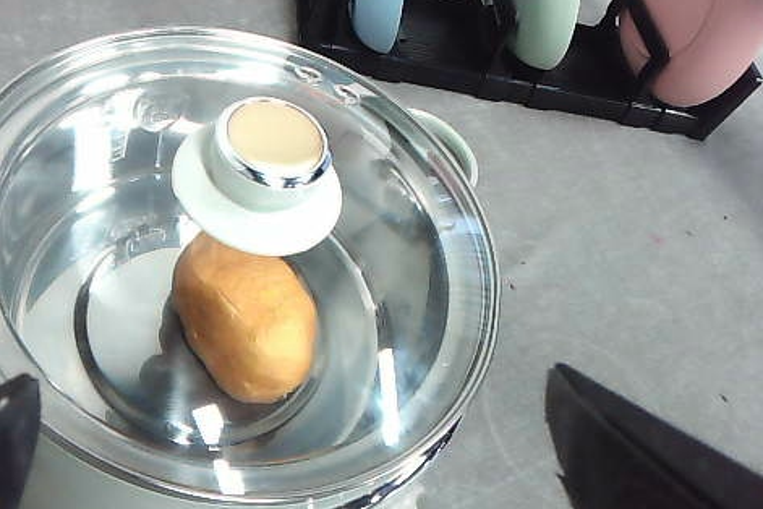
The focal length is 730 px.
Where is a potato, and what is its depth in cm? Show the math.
Location: (245, 308)
Edge pixels: (192, 242), (298, 385)
Size in the image = sqrt((298 - 192)^2 + (385 - 242)^2) = 178 px
Physical size ≈ 8.7 cm
Depth = focal length * physical size / size in the image = 730 * 8.7 / 178 = 35.7 cm
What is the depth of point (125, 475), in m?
0.251
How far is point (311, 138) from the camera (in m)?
0.290
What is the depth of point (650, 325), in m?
0.552
